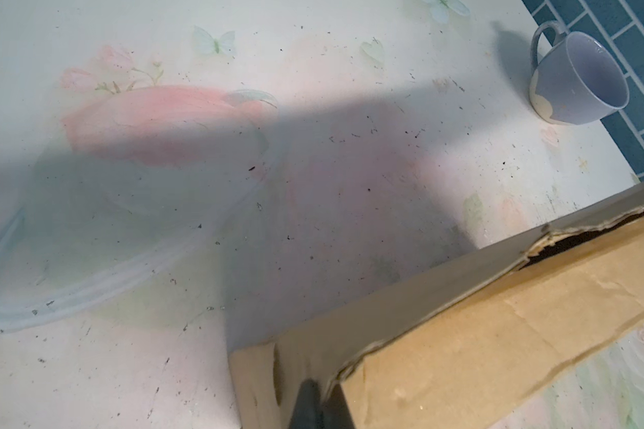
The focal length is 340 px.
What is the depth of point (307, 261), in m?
0.309
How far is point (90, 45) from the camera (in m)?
0.306
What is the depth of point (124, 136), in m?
0.289
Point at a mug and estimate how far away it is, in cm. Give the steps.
Pixel: (578, 88)
Opposite edges: (579, 31), (579, 124)
Apparent span = 124 - 31 = 93 px
True span ≈ 12.5 cm
Distance from the camera = focal length × true span / apparent span = 340 × 12.5 / 93 = 45.7 cm
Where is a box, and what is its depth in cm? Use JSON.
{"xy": [445, 349], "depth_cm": 12.7}
